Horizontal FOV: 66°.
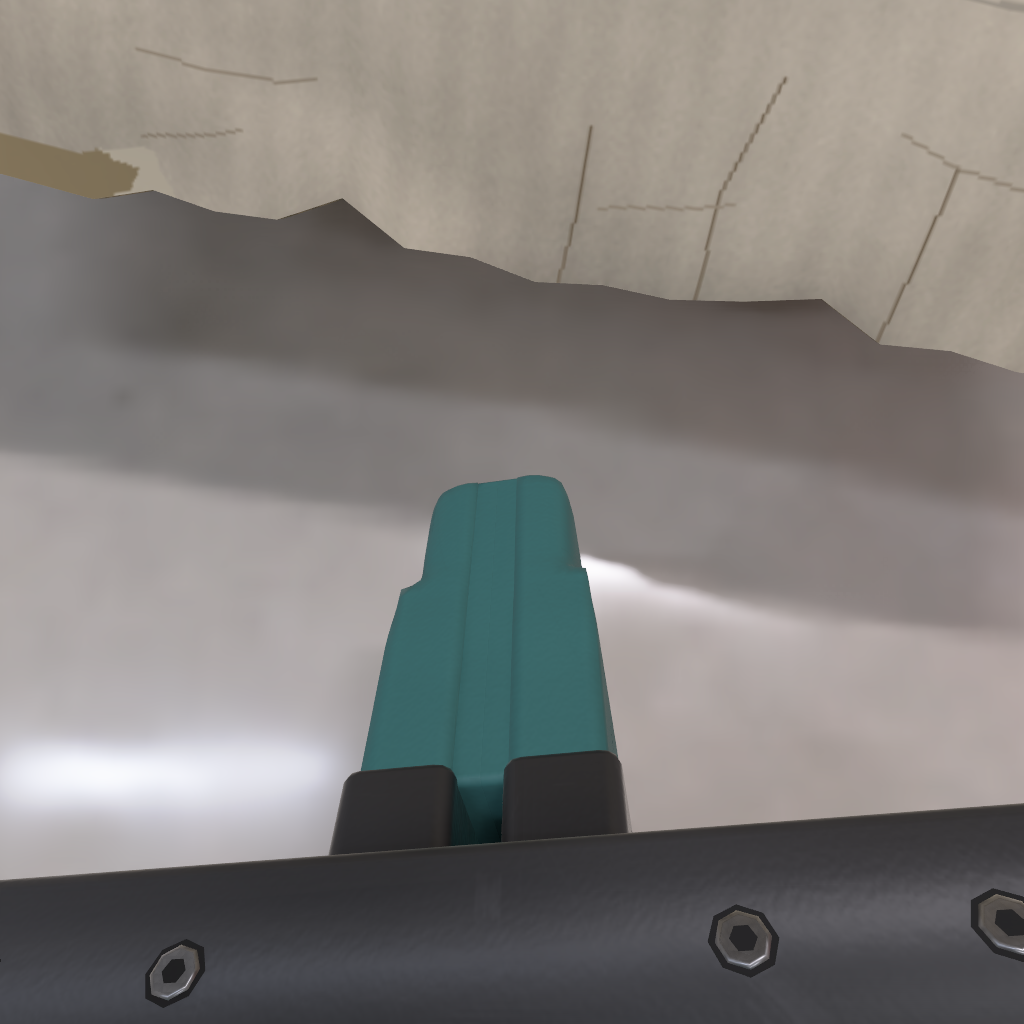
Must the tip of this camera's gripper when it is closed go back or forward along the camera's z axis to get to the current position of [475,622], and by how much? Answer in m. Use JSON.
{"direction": "back", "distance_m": 0.035}

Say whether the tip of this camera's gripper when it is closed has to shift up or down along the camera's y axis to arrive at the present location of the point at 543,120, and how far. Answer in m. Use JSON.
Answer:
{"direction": "up", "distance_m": 0.062}

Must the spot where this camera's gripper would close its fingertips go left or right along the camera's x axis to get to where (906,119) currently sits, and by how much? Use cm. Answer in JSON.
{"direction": "right", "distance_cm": 4.9}

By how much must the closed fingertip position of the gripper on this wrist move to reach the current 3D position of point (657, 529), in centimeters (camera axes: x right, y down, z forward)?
(3.5, -0.5, 6.4)

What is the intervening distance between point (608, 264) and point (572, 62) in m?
0.026

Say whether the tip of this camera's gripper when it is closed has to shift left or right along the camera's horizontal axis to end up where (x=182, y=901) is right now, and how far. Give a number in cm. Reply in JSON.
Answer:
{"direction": "left", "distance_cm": 2.9}

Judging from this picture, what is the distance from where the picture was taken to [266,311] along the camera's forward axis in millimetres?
210

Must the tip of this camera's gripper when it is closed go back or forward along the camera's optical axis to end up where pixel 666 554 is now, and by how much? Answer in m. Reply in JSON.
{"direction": "forward", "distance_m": 0.062}

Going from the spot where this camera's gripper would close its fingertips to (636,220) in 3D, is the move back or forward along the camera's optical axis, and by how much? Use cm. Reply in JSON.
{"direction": "back", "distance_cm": 2.0}

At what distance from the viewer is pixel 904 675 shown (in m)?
0.186

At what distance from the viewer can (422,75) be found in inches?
4.19

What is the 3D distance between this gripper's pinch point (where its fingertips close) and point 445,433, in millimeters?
78

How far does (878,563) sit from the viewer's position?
19.3 centimetres

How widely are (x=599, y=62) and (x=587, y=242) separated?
0.023 metres

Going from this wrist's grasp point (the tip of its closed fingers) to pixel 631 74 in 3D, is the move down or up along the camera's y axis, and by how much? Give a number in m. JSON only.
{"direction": "up", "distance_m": 0.067}

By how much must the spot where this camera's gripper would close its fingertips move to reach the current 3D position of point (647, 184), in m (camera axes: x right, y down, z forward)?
(0.017, -0.054, -0.023)

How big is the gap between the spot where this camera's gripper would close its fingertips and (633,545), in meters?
0.069

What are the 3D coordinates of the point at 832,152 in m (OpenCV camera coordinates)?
(0.042, -0.047, 0.103)

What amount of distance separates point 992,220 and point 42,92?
13.2 centimetres

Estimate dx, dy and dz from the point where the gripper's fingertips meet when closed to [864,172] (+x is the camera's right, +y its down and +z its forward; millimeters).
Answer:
(45, -54, -28)
